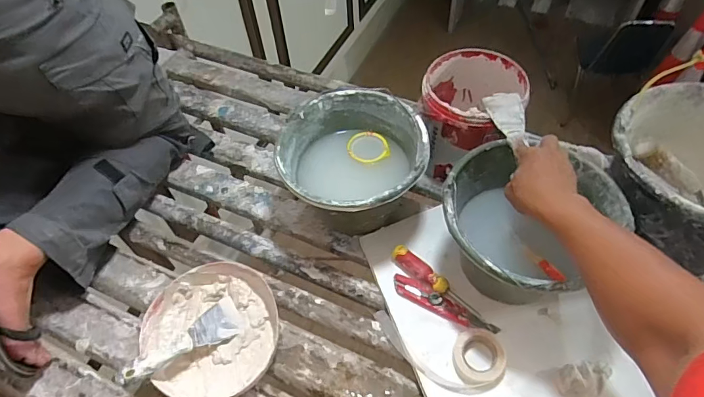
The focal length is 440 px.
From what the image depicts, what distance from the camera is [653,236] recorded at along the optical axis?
623 millimetres

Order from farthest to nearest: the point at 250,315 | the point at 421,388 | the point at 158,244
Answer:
the point at 158,244
the point at 250,315
the point at 421,388

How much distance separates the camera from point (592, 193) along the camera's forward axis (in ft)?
2.135

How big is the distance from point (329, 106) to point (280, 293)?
0.337m

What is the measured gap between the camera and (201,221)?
0.832 m

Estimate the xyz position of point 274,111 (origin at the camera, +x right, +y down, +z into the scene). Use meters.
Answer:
(-0.176, -0.198, 1.012)

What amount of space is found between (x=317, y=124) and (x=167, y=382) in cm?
47.7

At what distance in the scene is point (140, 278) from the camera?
0.790 m

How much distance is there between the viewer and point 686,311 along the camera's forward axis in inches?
14.29

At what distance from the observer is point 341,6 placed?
2.720m

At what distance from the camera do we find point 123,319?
739 millimetres

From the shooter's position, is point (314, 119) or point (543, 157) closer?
point (543, 157)

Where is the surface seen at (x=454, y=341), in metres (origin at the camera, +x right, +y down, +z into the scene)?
(0.153, 0.214, 0.664)

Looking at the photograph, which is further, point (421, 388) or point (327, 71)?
point (327, 71)

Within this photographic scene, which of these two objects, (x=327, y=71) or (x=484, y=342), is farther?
(x=327, y=71)

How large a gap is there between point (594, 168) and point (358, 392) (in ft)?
1.566

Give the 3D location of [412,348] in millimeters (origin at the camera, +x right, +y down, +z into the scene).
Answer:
(91, 227, 674)

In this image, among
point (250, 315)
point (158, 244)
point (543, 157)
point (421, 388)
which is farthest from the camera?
point (158, 244)

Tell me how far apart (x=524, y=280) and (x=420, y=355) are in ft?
0.685

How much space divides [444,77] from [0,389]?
2.976 ft

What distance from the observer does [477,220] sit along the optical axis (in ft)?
2.278

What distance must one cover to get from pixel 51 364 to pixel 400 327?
1.809 ft

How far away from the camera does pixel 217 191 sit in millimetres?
876
